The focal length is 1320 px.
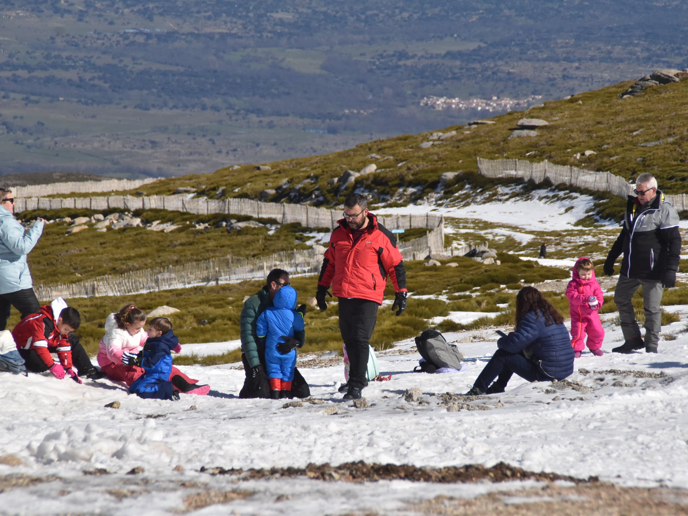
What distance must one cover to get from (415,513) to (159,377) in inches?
344

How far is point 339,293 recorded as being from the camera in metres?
14.9

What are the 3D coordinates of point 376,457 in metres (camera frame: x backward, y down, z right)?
(-9.41, 1.42, 0.23)

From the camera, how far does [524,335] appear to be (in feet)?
45.7

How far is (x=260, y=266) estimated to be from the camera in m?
65.6

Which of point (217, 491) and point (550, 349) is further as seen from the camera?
point (550, 349)

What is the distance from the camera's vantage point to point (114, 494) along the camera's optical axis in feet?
27.1

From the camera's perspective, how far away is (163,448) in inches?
386

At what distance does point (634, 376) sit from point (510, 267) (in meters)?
34.5

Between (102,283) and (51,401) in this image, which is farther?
(102,283)

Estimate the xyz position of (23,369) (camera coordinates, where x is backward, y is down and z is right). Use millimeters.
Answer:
(-15259, 1290, -3695)

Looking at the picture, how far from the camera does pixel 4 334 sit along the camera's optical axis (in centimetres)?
1527

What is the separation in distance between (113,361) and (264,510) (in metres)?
9.68

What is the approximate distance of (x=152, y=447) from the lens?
32.2ft

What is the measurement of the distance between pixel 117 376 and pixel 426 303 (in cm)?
2015

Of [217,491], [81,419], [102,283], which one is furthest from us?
[102,283]

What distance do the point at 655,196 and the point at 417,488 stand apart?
8.72 m

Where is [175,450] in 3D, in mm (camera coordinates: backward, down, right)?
(-9821, 1432, -1253)

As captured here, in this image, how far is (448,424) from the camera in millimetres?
10838

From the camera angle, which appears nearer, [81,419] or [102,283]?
[81,419]

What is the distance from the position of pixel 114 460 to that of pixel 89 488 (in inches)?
41.8

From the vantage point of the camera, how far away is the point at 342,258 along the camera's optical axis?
15.0 metres

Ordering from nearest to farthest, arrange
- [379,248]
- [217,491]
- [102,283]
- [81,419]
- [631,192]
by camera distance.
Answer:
[217,491]
[81,419]
[379,248]
[102,283]
[631,192]
